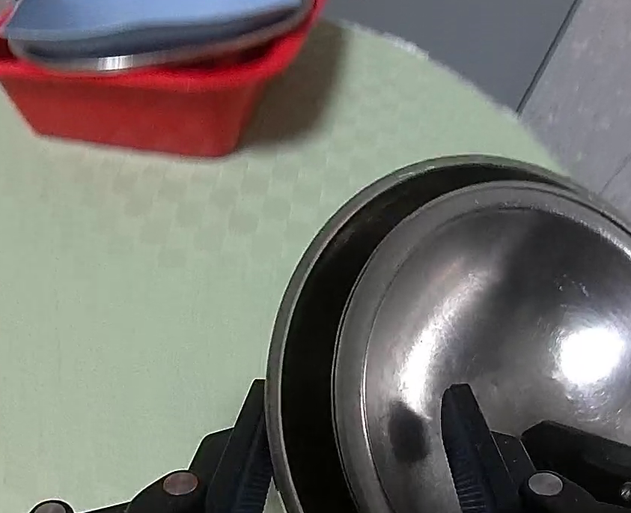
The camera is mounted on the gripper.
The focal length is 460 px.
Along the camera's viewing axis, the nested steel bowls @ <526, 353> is 164 mm out.
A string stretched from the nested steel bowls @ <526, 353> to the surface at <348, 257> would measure 78 mm.
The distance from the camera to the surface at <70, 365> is 219 mm.
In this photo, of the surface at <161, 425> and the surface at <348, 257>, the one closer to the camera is the surface at <348, 257>.
